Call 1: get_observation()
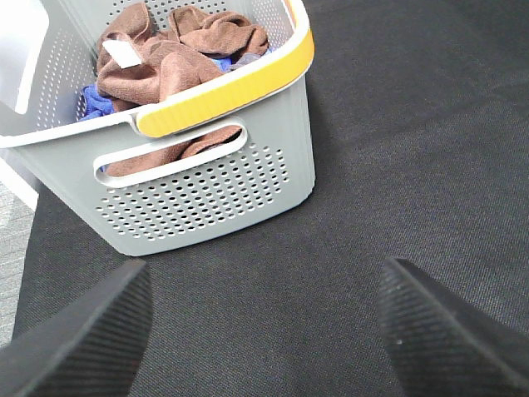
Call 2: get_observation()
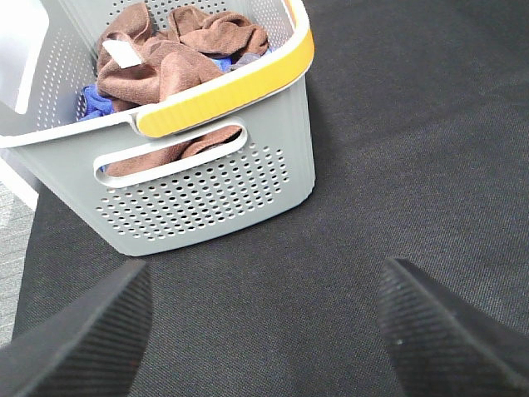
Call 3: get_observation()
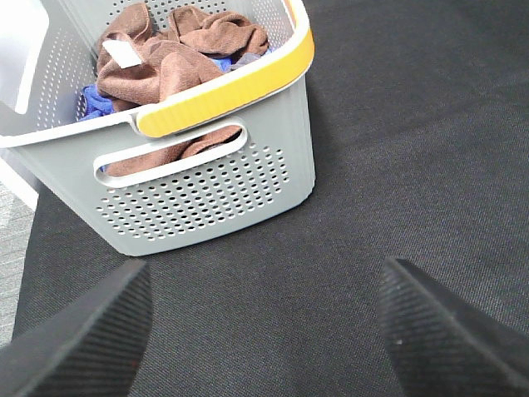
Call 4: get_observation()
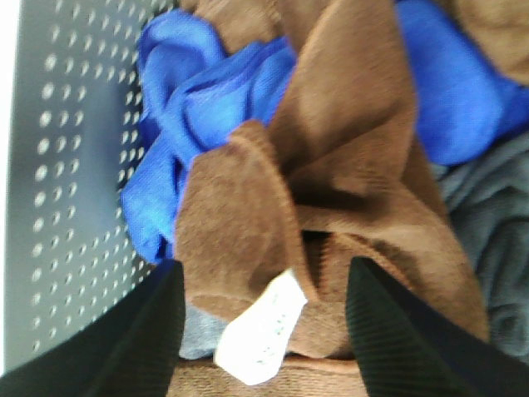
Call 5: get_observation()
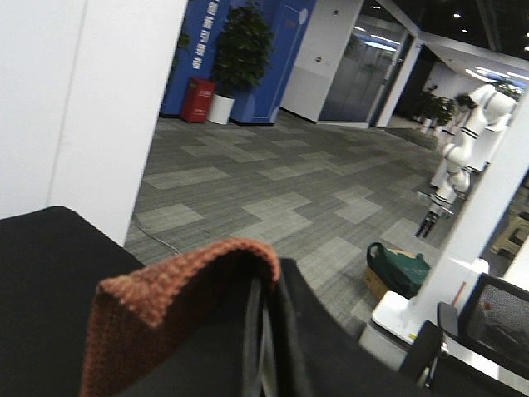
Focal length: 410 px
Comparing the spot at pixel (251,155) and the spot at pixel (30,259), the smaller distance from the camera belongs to the spot at pixel (30,259).
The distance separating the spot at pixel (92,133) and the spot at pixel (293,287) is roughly 1312 mm.
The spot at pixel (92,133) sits 1273 mm from the camera.
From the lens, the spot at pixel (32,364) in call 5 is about 751 mm away.
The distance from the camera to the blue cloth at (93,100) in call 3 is 488 mm.
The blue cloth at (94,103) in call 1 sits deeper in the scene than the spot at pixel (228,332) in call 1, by 112 mm.
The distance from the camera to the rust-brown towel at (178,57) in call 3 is 407 mm.
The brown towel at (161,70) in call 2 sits 403 mm from the camera.
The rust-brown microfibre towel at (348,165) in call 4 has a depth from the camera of 150 mm.
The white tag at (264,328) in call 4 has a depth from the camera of 127 mm.
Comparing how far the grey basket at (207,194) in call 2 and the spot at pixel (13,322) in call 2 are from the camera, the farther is the spot at pixel (13,322) in call 2.
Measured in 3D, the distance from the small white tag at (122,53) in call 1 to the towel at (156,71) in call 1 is 49 mm.
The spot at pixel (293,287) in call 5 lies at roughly 98 mm from the camera.
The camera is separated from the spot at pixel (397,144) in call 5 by 7613 mm.
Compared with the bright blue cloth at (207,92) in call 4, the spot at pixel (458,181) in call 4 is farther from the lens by 28 mm.
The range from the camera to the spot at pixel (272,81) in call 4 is 198 mm.
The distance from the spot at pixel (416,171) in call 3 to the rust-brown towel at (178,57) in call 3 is 272 mm.
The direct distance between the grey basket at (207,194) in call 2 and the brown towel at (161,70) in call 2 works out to 137 mm.
